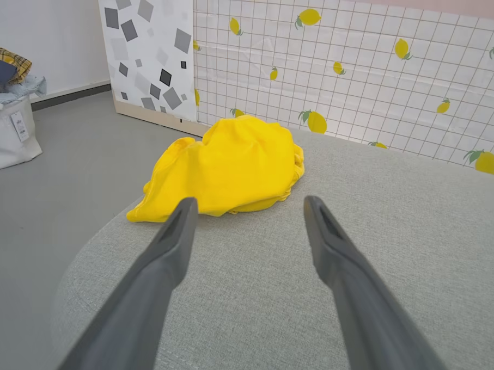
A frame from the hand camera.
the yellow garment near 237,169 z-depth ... 29.2 centimetres
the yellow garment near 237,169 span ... 19.9 centimetres
